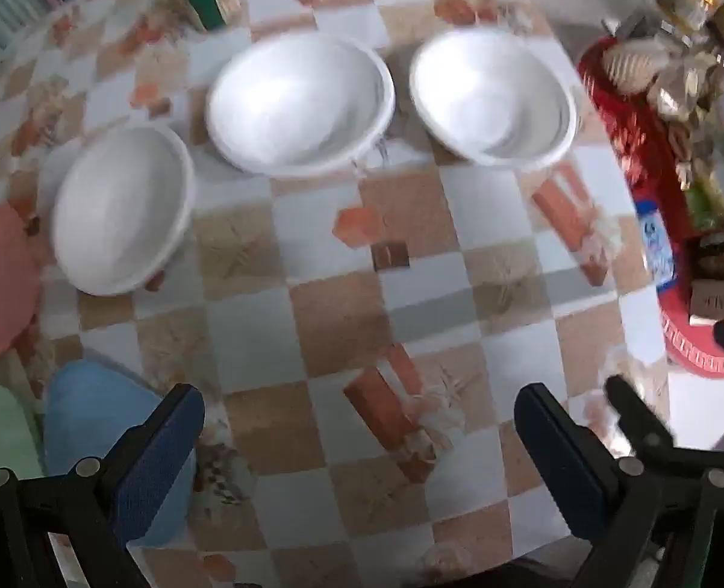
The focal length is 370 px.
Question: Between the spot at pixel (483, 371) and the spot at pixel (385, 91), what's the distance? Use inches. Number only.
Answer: 7.2

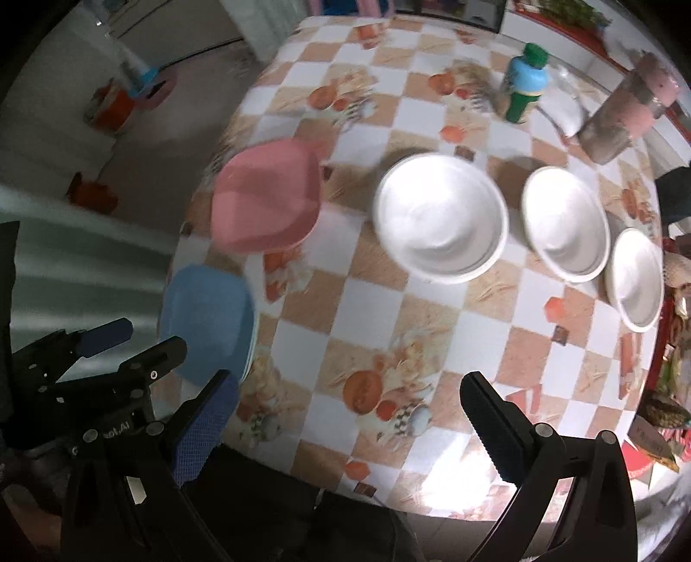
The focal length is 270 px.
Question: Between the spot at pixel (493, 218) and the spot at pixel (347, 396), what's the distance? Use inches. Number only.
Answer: 9.1

